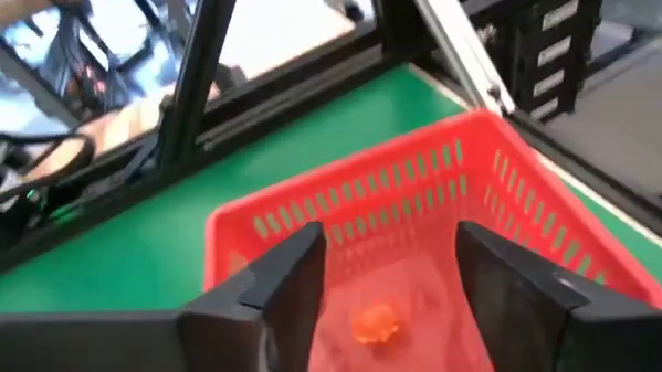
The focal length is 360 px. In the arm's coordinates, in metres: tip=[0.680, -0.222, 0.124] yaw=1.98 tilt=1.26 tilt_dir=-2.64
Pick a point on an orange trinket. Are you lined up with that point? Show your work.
Orange trinket: at (376, 325)
Where the gripper would land, going straight down: (427, 352)
Error right in the image ~ -0.020 m
Error up in the image ~ 0.011 m
Image right, in the arm's axes = (cos(yaw), sin(yaw)) = (cos(1.98), sin(1.98)) = (-0.398, 0.917)
Image up, in the arm's axes = (-sin(yaw), cos(yaw)) = (-0.917, -0.398)
Move = error right * image right + error up * image up = -0.020 * (-0.398, 0.917) + 0.011 * (-0.917, -0.398) = (-0.002, -0.023) m
New position = tip + move = (0.680, -0.222) + (-0.002, -0.023) = (0.678, -0.245) m
Distance to move = sqrt((-0.002)**2 + (-0.023)**2) = 0.023 m
Lined up (within 0.02 m)? 0.023 >= 0.02, so no
